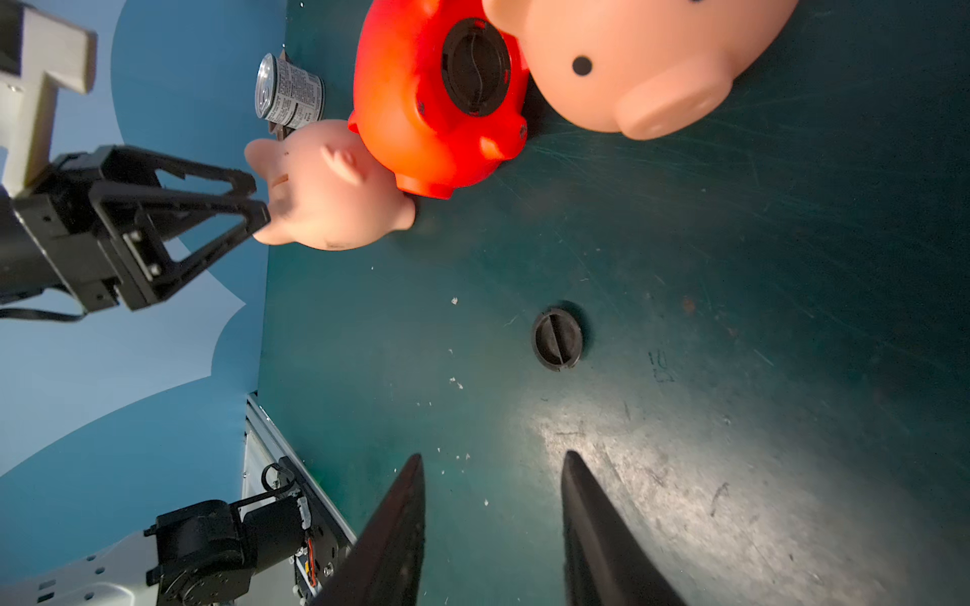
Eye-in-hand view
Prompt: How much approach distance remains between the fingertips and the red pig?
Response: around 14.6 centimeters

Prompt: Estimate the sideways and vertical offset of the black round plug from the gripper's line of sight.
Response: 0.7 centimeters to the left, 10.6 centimeters up

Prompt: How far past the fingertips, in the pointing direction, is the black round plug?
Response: around 15.9 centimeters

